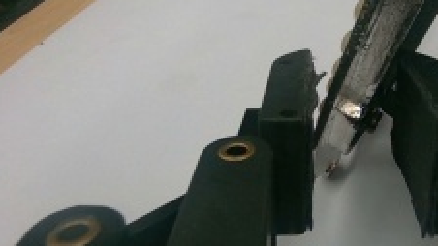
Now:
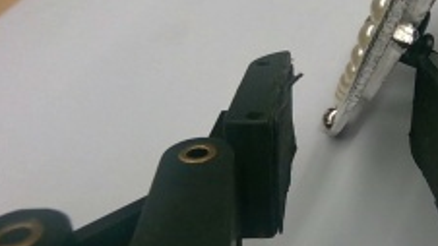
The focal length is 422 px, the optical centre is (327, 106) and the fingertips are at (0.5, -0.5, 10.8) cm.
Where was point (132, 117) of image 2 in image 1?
[146, 155]
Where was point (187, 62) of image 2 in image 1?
[196, 106]
